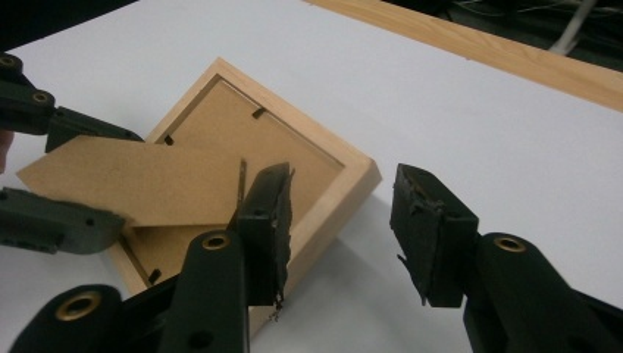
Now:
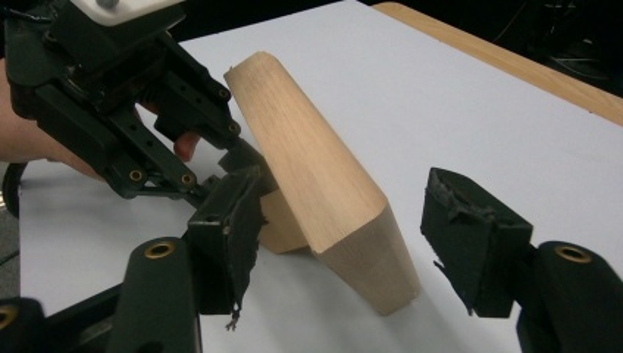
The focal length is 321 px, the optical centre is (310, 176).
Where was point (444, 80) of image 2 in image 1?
[315, 49]
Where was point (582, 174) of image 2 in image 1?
[463, 133]
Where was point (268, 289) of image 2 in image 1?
out of view
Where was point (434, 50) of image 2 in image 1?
[304, 16]
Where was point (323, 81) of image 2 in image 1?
[174, 77]
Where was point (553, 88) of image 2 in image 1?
[434, 38]
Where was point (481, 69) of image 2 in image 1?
[355, 30]
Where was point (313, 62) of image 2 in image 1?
[163, 55]
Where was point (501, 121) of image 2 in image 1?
[378, 87]
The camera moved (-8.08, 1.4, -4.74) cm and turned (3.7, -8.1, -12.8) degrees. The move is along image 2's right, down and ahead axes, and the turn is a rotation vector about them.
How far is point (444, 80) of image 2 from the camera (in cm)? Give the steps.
In image 1: (315, 49)
Lens distortion: small
Corrected for the turn = (315, 49) rotated by (-3.7, 8.1, 12.8) degrees = (386, 79)
Disparity in x = 386 - 444 = -58 px
Pixels from centre = 386 - 310 = 76 px
Depth = (focal length * move right - pixels from centre * move ahead) / disparity = (321 * (-8.08) - 76 * (-4.74)) / (-58) = (-2593.68 - (-360.24)) / (-58) = -2233.44 / (-58) = 38.5 cm
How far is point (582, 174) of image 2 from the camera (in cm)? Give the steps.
In image 1: (463, 133)
Lens distortion: small
Corrected for the turn = (463, 133) rotated by (-3.7, 8.1, 12.8) degrees = (526, 194)
Disparity in x = 526 - 582 = -56 px
Pixels from centre = 526 - 310 = 216 px
Depth = (focal length * move right - pixels from centre * move ahead) / disparity = (321 * (-8.08) - 216 * (-4.74)) / (-56) = (-2593.68 - (-1023.84)) / (-56) = -1569.84 / (-56) = 28.0 cm
